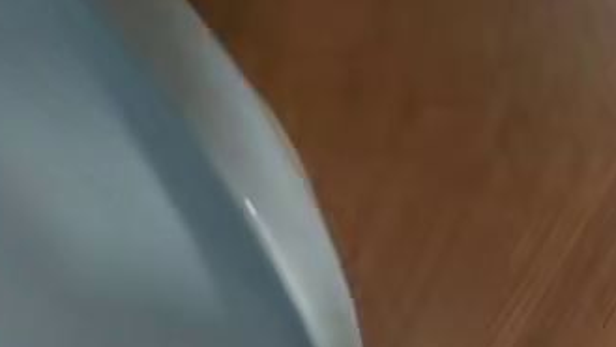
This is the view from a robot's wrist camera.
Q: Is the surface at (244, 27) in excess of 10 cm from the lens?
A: Yep.
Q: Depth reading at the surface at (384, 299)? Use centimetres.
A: 22.0
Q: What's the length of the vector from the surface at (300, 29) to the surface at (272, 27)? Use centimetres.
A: 0.9
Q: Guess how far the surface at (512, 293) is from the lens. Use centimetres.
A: 21.1
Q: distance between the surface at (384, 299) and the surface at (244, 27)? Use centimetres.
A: 10.7
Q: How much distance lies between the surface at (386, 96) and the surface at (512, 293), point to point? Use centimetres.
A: 8.4
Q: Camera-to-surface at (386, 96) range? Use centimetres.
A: 19.5
